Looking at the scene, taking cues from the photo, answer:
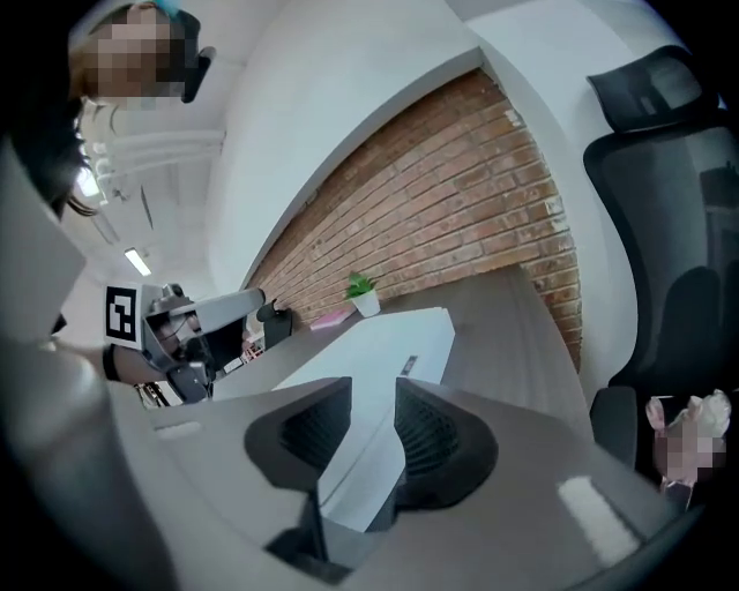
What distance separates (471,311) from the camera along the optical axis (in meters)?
0.363

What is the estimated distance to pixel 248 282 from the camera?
6.470 ft

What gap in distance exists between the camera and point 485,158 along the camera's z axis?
413 millimetres

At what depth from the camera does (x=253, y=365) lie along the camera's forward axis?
0.709 m

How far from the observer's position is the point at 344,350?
1.003 ft

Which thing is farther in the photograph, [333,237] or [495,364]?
[333,237]

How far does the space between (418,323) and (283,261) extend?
132.6 cm

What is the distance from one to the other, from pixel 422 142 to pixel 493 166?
262 millimetres

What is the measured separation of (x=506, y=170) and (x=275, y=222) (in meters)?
1.149

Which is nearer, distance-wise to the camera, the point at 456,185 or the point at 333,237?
the point at 456,185

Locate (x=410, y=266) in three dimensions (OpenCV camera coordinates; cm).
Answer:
(15.8, -10.9, 71.4)

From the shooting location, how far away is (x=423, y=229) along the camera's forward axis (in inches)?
24.72

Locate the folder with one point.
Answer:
(398, 345)

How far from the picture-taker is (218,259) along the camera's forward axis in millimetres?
2334

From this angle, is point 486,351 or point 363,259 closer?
point 486,351

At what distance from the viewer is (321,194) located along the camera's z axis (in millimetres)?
838

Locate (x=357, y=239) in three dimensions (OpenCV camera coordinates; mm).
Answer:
(-74, -255, 820)

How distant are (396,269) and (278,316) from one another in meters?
1.248
